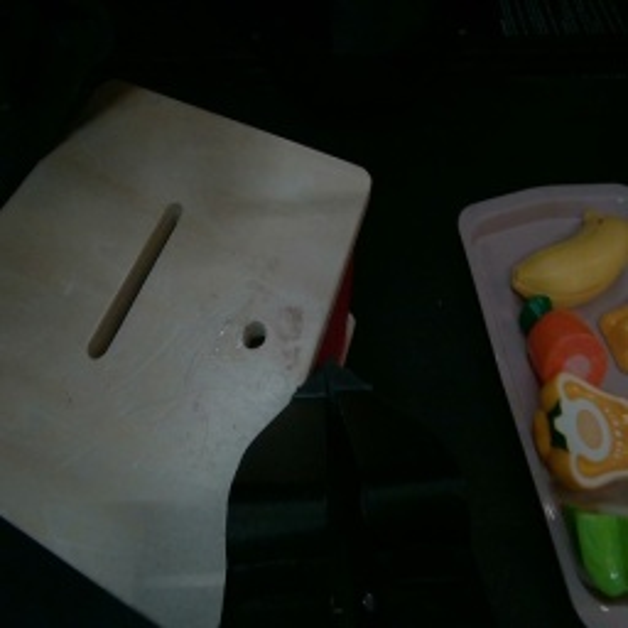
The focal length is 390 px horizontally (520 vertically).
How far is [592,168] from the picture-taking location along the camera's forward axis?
13.67 inches

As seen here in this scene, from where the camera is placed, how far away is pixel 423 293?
29.9cm

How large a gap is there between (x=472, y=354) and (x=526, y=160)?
16.8cm

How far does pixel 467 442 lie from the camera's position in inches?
10.03

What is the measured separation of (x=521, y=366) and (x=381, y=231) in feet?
0.432

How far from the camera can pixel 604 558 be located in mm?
197

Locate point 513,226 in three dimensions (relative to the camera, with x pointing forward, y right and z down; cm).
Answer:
(32.4, 16.8, -5.7)

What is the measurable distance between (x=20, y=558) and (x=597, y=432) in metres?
0.347

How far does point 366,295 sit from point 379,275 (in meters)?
0.017

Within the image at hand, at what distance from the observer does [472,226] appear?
311mm

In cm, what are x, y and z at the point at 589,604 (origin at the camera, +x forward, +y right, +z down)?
(20.6, 14.9, 11.7)

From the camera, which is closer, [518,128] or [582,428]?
[582,428]

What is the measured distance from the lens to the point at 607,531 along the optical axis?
0.199 metres

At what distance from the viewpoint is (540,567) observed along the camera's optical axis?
22.6cm

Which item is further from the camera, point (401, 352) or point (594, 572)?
point (401, 352)

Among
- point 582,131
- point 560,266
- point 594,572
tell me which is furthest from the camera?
point 582,131

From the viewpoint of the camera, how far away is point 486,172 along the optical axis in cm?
34.6
